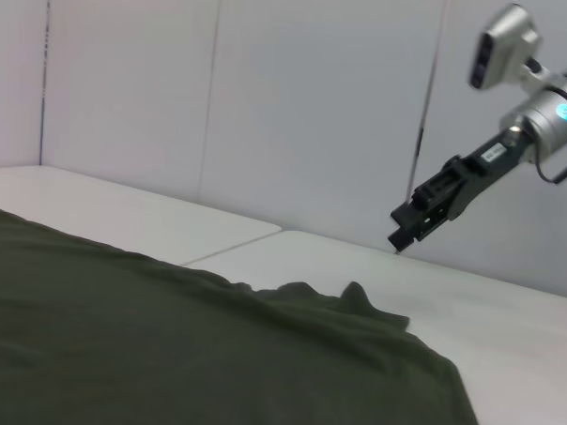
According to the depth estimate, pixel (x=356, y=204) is 895 mm from the camera.
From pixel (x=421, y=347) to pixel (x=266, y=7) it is 619 mm.
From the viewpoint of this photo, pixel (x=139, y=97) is 1034 mm away.
